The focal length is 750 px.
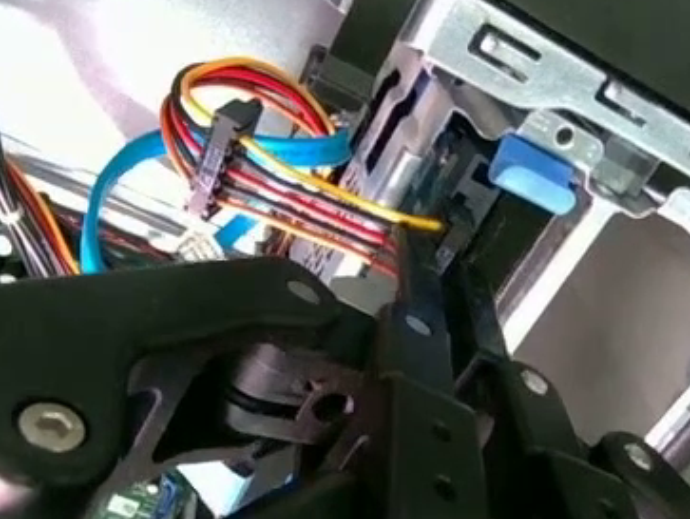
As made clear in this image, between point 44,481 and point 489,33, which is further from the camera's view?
point 489,33

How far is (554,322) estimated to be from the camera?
0.270 metres

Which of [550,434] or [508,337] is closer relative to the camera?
[550,434]

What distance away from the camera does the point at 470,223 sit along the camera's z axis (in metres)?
0.154

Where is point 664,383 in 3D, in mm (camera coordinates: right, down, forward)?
(85, 33, 195)

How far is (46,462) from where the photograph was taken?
0.216 ft

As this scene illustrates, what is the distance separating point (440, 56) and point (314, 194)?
4.0 centimetres

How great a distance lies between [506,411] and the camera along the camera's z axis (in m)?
0.115

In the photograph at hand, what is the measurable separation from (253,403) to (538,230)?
7.8cm

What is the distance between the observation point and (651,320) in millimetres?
215

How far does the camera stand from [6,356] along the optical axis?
74mm

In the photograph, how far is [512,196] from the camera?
0.506ft

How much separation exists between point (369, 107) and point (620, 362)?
105 millimetres

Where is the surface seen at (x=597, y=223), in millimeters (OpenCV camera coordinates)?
(53, -7, 156)

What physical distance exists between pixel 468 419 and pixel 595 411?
14.4cm

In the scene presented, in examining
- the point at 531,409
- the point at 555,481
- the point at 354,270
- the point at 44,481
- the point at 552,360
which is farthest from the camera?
the point at 552,360

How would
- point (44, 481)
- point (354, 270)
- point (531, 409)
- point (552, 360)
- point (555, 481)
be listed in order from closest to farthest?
point (44, 481) < point (555, 481) < point (531, 409) < point (354, 270) < point (552, 360)

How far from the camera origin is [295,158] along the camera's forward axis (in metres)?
0.191

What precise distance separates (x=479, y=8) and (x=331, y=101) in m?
0.028

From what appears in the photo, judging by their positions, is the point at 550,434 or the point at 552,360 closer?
the point at 550,434

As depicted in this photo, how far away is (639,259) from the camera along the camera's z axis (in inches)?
9.16

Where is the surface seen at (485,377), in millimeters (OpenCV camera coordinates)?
(25, 21, 130)

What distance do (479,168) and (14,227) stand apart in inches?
6.03
